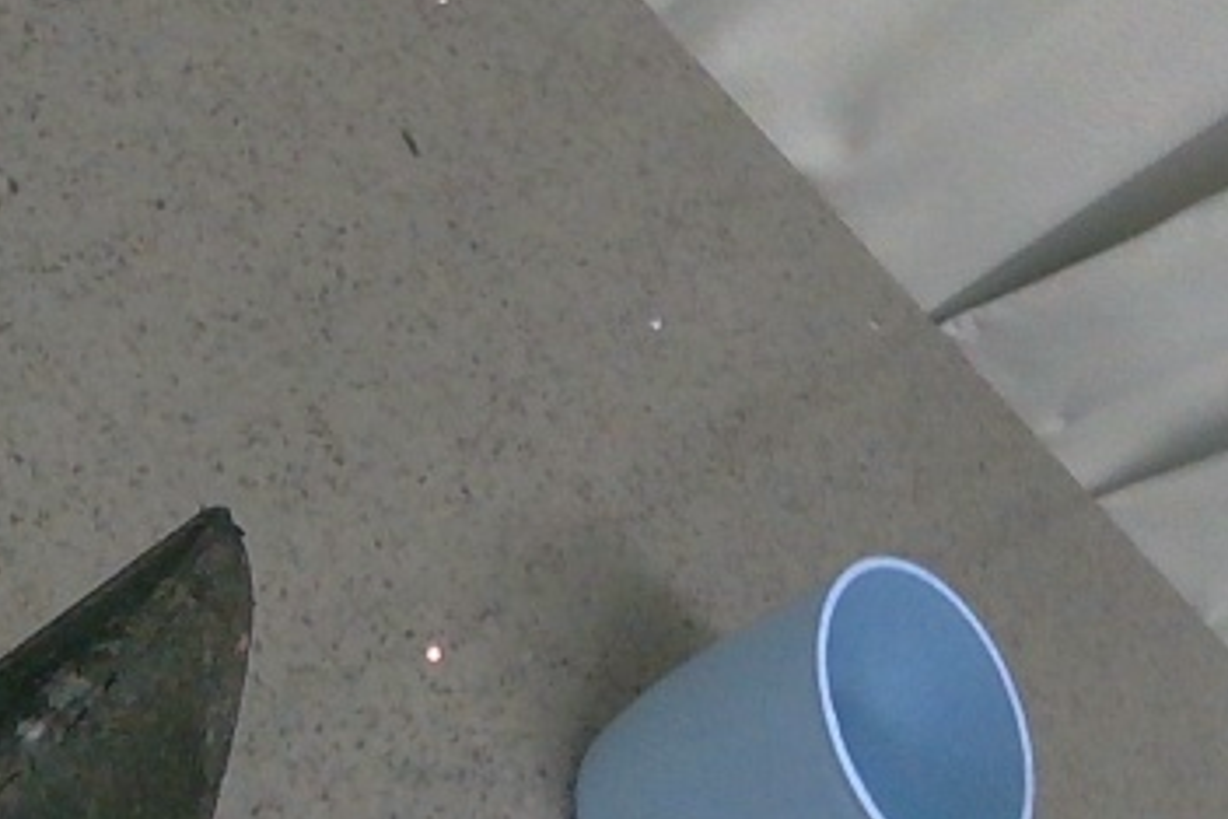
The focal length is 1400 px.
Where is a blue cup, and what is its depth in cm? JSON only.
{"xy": [809, 754], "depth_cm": 30.8}
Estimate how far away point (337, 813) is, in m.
0.328
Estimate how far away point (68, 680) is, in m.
0.079
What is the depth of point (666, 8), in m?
0.610
